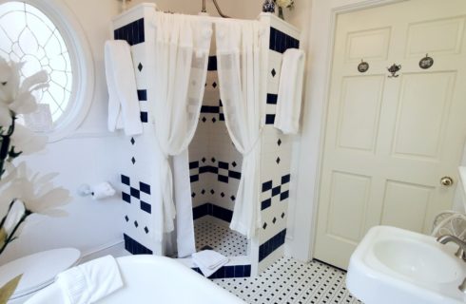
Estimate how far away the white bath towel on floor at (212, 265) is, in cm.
192.3
